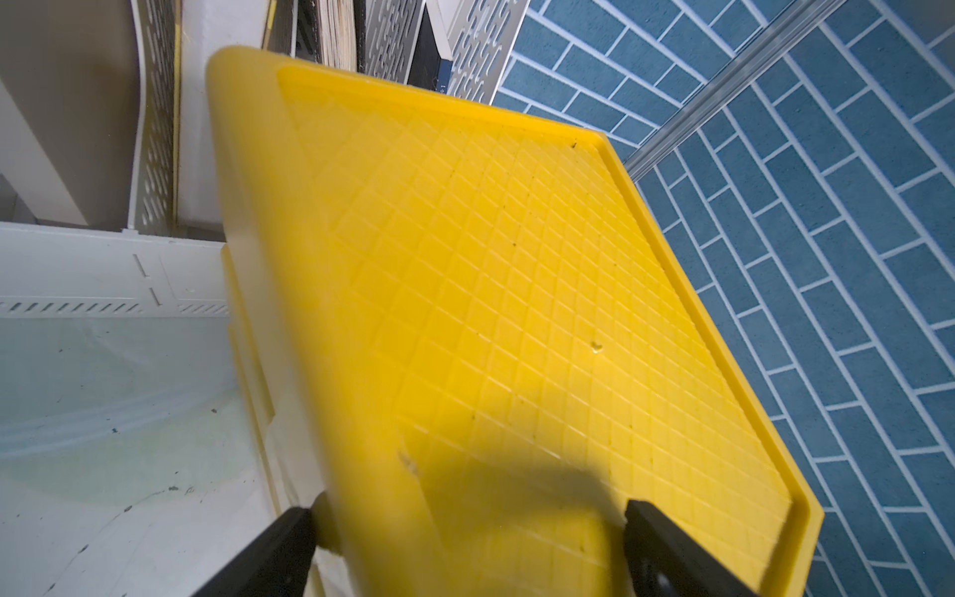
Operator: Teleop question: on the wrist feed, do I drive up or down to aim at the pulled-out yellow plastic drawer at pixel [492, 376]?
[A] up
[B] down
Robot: [A]
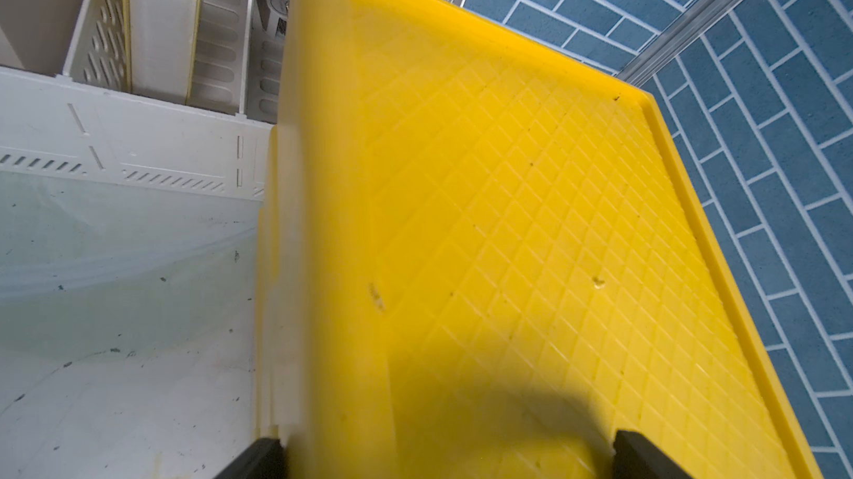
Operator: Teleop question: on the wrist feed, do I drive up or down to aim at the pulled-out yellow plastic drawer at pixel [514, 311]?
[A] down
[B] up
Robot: [B]
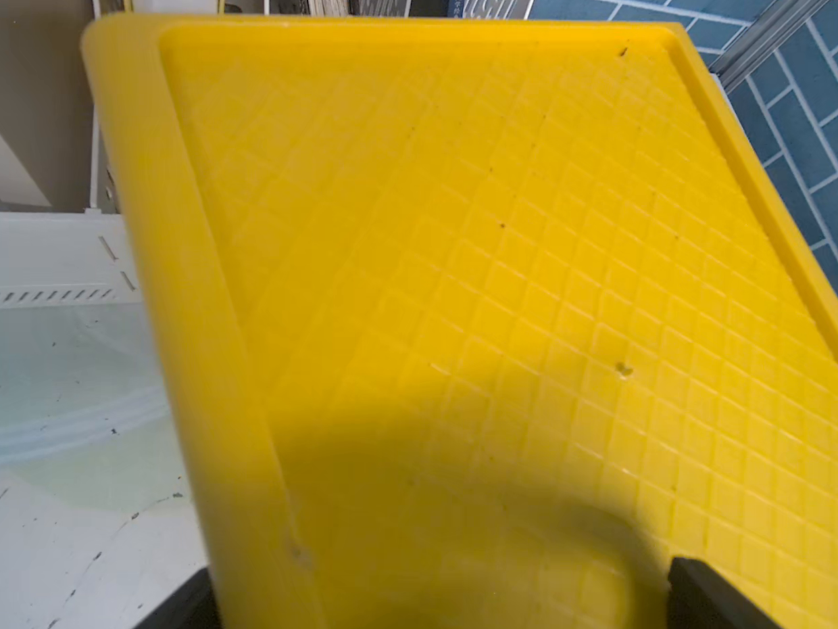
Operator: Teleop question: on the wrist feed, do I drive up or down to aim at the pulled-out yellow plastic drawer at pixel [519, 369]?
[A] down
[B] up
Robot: [B]
